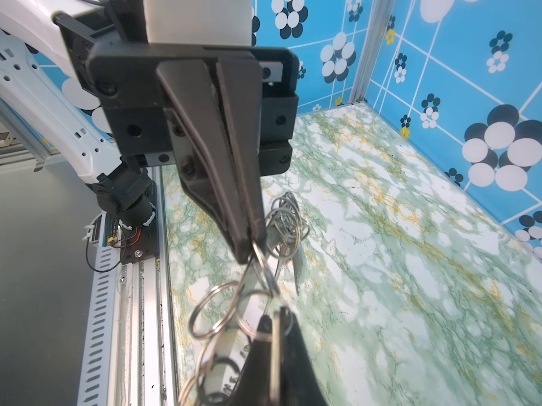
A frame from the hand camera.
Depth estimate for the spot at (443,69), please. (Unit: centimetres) 56.6 centimetres
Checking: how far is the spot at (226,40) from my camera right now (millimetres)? 119 millimetres
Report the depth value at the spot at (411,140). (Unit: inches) 27.9 inches
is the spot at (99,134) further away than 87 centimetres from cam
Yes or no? no
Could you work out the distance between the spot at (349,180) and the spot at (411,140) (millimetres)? 297 millimetres
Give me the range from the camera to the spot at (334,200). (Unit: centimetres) 54.7 centimetres
